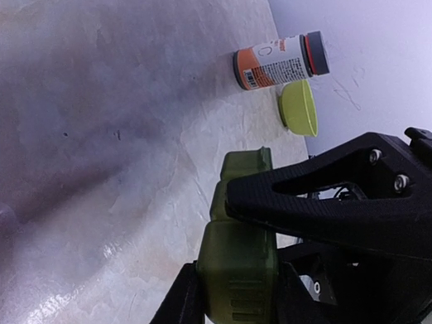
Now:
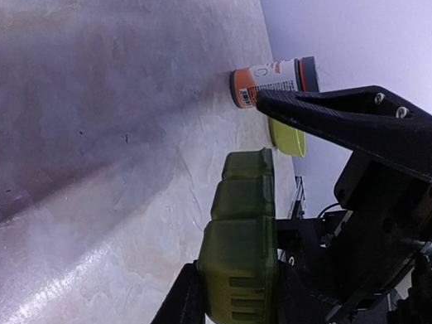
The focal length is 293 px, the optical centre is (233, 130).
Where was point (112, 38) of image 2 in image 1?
[96, 27]
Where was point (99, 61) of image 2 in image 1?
[82, 54]
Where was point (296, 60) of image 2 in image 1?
[302, 37]
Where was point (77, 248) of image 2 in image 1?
[70, 259]
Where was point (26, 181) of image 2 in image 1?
[7, 194]
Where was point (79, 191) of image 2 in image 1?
[68, 198]
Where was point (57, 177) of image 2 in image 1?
[42, 186]
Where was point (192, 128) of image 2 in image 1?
[193, 115]
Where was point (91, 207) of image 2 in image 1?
[83, 214]
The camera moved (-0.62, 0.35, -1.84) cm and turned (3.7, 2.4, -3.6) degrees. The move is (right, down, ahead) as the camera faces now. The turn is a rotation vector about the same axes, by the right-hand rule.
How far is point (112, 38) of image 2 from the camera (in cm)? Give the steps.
In image 1: (96, 27)
Lens distortion: too large to triangulate
Estimated depth ≈ 17.2 cm
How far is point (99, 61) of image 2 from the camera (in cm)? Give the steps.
In image 1: (82, 54)
Lens distortion: too large to triangulate
Estimated depth ≈ 15.9 cm
